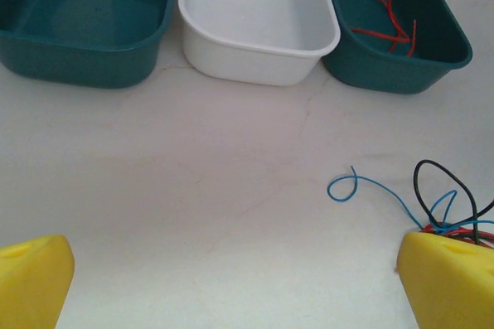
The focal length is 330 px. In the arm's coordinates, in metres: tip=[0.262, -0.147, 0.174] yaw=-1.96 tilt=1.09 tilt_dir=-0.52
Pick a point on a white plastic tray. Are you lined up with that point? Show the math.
White plastic tray: pixel (257, 9)
Going straight down, the gripper lands at: (177, 315)
Gap right in the picture ≈ 0.069 m
Gap up in the picture ≈ 0.345 m
Picture right, in the arm's axes = (cos(yaw), sin(yaw)) = (cos(-1.96), sin(-1.96)) = (-0.379, -0.925)
Picture up, in the arm's axes = (-sin(yaw), cos(yaw)) = (0.925, -0.379)
Move = gap right × picture right + gap up × picture up = 0.069 × (-0.379, -0.925) + 0.345 × (0.925, -0.379) = (0.293, -0.195) m
Goal = tip + move = (0.262, -0.147) + (0.293, -0.195) = (0.555, -0.342) m
Distance to move = √(0.293² + (-0.195)²) = 0.352 m
Lined up (within 0.02 m)? 0.352 ≥ 0.02, so no
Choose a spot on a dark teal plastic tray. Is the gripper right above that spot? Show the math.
Dark teal plastic tray: pixel (71, 6)
Going straight down, the gripper lands at: (177, 315)
Gap right in the picture ≈ -0.144 m
Gap up in the picture ≈ 0.290 m
Picture right, in the arm's axes = (cos(yaw), sin(yaw)) = (cos(-1.96), sin(-1.96)) = (-0.379, -0.925)
Picture up, in the arm's axes = (-sin(yaw), cos(yaw)) = (0.925, -0.379)
Move = gap right × picture right + gap up × picture up = -0.144 × (-0.379, -0.925) + 0.290 × (0.925, -0.379) = (0.323, 0.023) m
Goal = tip + move = (0.262, -0.147) + (0.323, 0.023) = (0.585, -0.124) m
Distance to move = √(0.323² + 0.023²) = 0.324 m
Lined up (within 0.02 m)? 0.324 ≥ 0.02, so no
